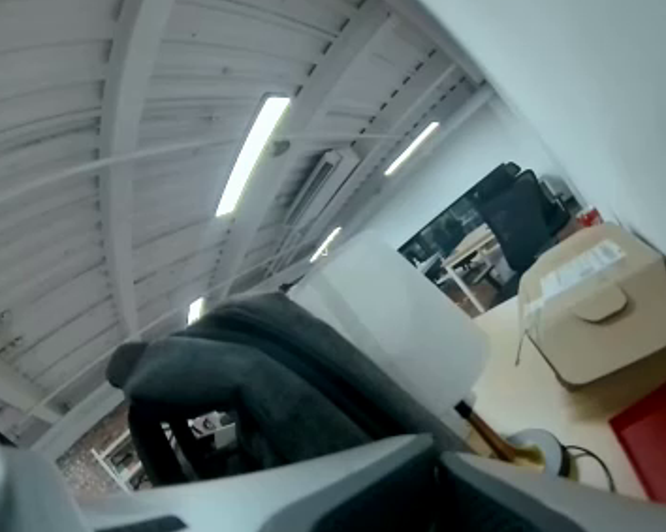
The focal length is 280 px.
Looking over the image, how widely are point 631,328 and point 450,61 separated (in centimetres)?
432.5

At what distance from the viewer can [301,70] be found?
256.0 centimetres

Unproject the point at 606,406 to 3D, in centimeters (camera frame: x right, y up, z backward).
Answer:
(35.2, -19.2, -22.9)

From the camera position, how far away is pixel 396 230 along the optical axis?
5.03 meters

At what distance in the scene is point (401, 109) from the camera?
3.84 metres

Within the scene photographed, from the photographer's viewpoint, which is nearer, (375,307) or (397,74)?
(375,307)

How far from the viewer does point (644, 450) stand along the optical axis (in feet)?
0.46

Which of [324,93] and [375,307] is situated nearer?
[375,307]

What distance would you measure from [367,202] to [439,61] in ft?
8.40

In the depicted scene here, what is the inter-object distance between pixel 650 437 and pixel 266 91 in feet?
10.38

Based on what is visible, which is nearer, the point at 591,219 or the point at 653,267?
the point at 653,267

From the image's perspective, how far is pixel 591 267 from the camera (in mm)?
323

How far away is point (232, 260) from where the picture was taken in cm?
438.0

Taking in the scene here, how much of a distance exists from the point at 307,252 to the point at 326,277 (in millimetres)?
5169

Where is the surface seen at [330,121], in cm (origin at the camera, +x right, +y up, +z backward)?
(-11.4, 181.8, -354.3)

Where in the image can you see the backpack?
[243, 376]

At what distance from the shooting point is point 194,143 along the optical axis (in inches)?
86.32

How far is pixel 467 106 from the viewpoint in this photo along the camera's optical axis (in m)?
3.94
